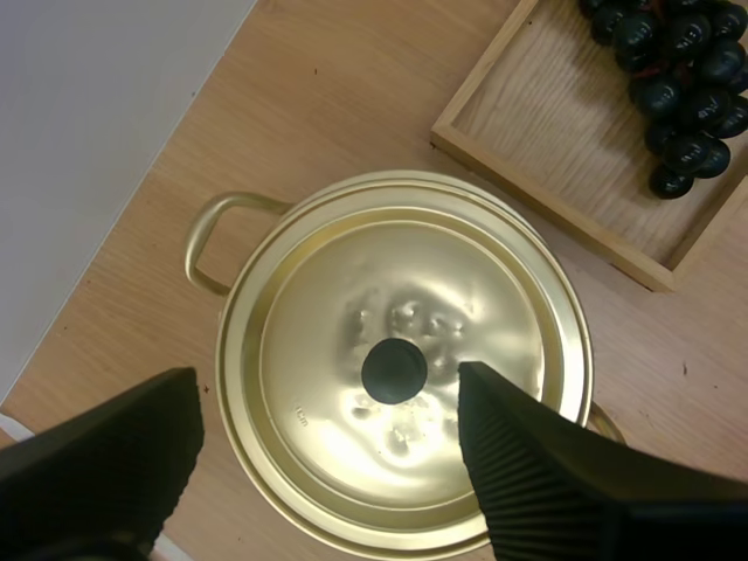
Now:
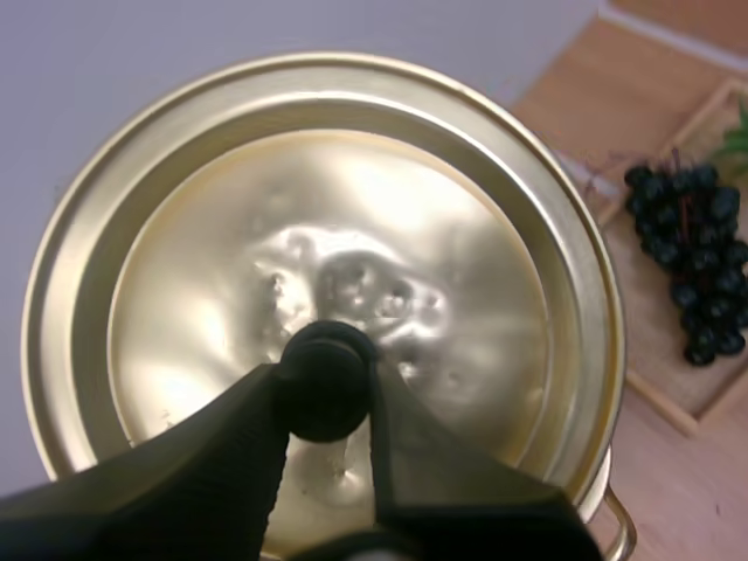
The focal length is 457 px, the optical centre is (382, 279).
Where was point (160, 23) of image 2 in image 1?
out of view
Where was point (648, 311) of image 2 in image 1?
[600, 130]
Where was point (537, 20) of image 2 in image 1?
out of view
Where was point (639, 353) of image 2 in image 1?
[592, 191]
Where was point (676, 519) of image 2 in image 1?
[639, 391]
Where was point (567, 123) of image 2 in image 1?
out of view
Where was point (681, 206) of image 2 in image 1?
out of view
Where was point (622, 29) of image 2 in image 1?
out of view
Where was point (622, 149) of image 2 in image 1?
out of view
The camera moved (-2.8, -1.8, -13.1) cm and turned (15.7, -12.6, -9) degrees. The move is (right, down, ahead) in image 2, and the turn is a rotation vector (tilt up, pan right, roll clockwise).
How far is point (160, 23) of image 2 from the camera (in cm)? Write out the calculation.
In image 1: out of view, so can't triangulate
Estimated depth: about 28.8 cm
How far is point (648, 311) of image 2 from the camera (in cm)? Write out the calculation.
In image 1: (600, 130)
Lens distortion: small
Without the rotation = (600, 130) rotated by (-15.7, 12.6, 9) degrees = (741, 296)
Parallax in x = 741 - 648 = 93 px
Pixels from centre = 741 - 382 = 359 px
Depth = (focal length * move right - pixels from centre * move ahead) / parallax = (457 * (-2.8) - 359 * (-13.1)) / 93 = (-1279.6 - (-4702.9)) / 93 = 3423.3 / 93 = 36.8 cm
